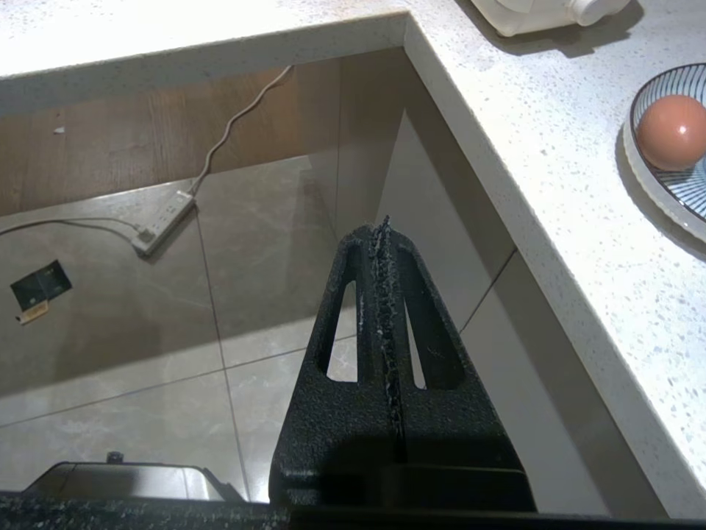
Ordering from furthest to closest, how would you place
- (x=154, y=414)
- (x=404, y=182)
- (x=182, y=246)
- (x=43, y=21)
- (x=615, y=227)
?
1. (x=182, y=246)
2. (x=154, y=414)
3. (x=404, y=182)
4. (x=43, y=21)
5. (x=615, y=227)

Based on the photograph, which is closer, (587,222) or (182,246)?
(587,222)

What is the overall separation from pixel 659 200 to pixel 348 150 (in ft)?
2.057

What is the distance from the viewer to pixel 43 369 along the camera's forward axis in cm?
107.0

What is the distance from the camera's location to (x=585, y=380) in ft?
1.162

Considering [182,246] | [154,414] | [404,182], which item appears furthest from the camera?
[182,246]

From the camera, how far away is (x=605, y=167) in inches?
14.17

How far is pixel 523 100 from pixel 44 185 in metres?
1.402

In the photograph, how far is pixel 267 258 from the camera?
1.261 meters

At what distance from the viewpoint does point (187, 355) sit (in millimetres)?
1116

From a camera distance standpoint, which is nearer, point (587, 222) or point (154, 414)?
point (587, 222)

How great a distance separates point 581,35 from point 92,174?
1.342m

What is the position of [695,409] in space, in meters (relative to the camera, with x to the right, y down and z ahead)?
(0.192, 0.081, 0.273)

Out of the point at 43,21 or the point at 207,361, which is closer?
the point at 43,21

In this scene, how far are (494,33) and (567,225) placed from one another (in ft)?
0.682

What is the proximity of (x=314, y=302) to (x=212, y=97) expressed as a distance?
816mm

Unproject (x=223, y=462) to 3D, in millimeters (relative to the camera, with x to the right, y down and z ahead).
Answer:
(-279, 424, 1004)

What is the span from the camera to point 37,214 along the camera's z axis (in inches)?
50.40

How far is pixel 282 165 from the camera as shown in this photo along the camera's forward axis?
1424 mm

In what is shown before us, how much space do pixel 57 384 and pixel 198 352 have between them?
32.3 cm

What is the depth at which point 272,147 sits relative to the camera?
1464 millimetres

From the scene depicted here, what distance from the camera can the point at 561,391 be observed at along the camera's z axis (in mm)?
394

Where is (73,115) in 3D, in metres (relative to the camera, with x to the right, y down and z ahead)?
(-0.897, -0.478, 1.475)
